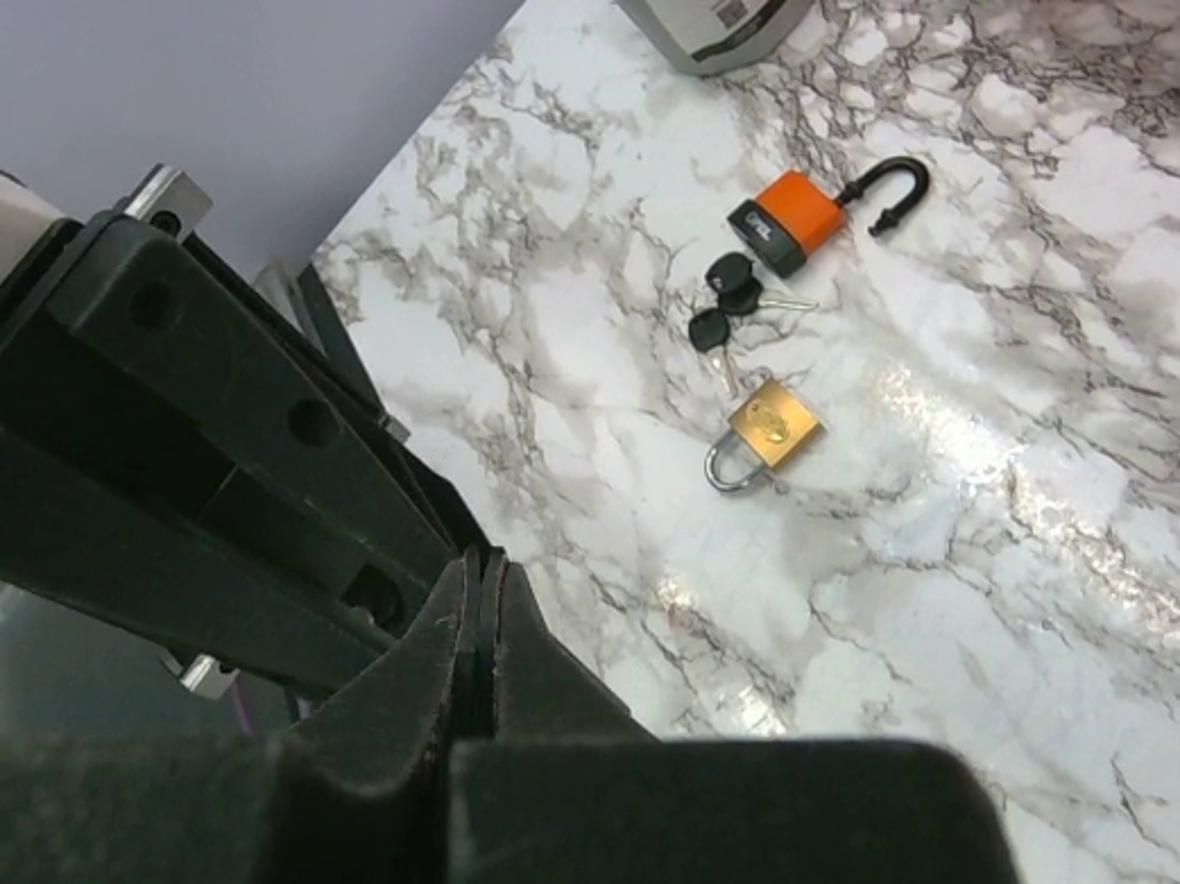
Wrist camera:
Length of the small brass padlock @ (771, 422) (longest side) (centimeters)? around 5.9 cm
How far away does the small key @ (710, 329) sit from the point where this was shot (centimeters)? around 47.1 cm
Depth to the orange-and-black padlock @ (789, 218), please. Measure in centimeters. around 44.2 cm
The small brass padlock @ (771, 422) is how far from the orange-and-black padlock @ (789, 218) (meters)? around 0.105 m
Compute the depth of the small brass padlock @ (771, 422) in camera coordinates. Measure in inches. around 16.7 in
